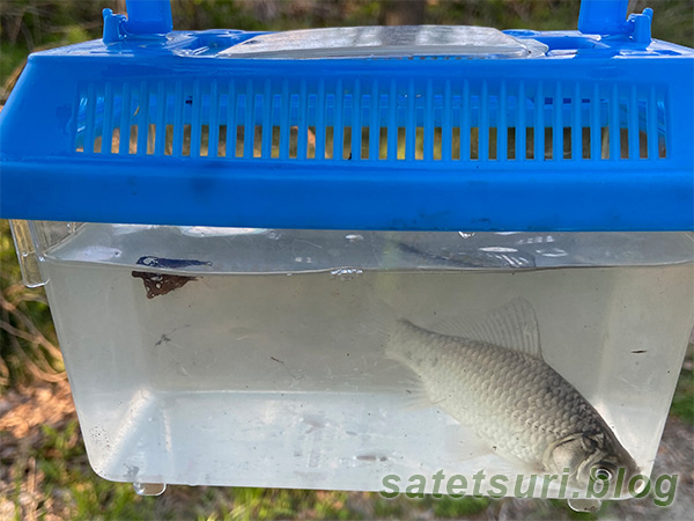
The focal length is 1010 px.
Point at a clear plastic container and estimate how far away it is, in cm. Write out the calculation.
Location: (325, 337)
Endpoints: (66, 356), (691, 328)
Size in the image = √((691 - 66)² + (356 - 328)²) = 626 px
Physical size ≈ 18.1 cm
Distance from the camera = focal length × physical size / size in the image = 1010 × 18.1 / 626 = 29.2 cm
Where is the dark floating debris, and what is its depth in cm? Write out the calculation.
Location: (164, 278)
Endpoints: (134, 277), (211, 265)
Size in the image = √((211 - 134)² + (277 - 265)²) = 78 px
Physical size ≈ 2.2 cm
Distance from the camera = focal length × physical size / size in the image = 1010 × 2.2 / 78 = 28.5 cm
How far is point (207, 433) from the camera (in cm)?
30.6
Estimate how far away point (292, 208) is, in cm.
24.3
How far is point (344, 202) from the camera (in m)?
0.243
